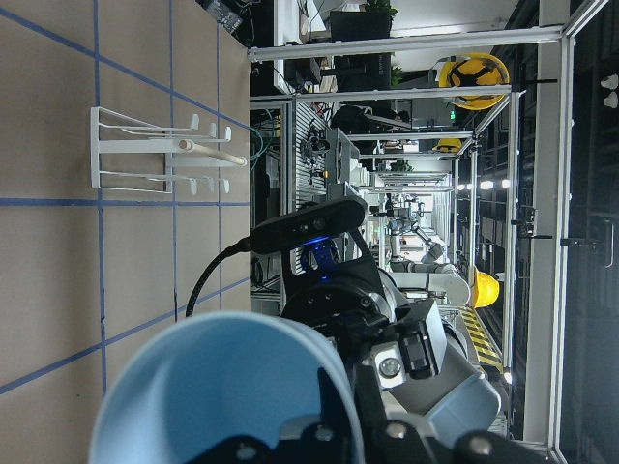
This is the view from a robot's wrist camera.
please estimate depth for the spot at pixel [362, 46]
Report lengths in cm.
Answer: 132.1
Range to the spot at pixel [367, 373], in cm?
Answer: 15.1
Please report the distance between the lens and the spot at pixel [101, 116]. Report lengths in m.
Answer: 0.746
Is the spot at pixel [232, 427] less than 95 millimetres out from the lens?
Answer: Nope.
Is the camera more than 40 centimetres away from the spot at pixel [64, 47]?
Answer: Yep.
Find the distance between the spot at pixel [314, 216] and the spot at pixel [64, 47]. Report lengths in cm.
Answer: 58.0
